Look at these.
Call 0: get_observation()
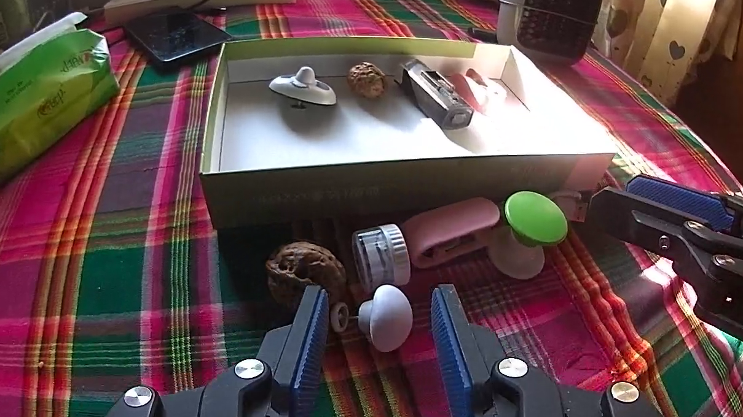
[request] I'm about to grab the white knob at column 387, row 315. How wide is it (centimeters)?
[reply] 2.1 centimetres
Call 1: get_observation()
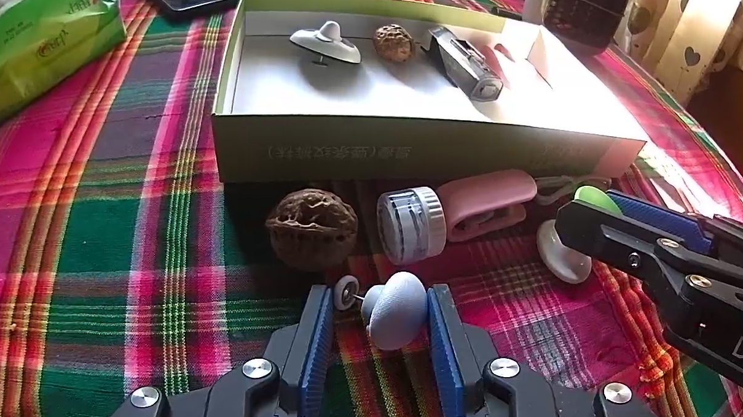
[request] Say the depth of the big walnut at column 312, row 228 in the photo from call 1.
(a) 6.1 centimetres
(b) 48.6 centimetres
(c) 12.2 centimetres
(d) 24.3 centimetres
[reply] (c)
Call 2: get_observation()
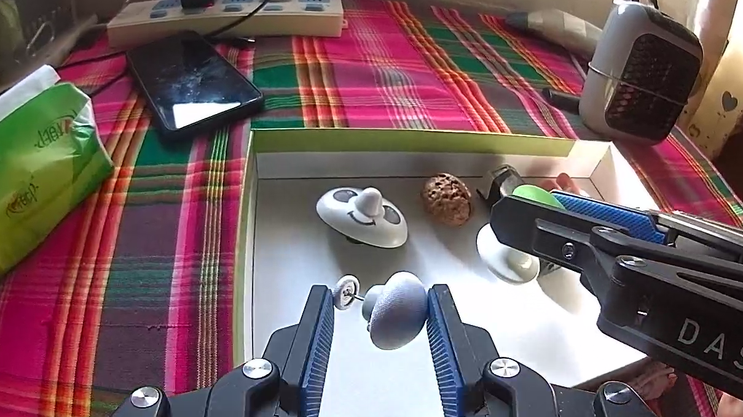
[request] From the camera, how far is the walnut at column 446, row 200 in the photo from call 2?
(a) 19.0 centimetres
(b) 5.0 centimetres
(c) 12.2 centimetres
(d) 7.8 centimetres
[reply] (a)
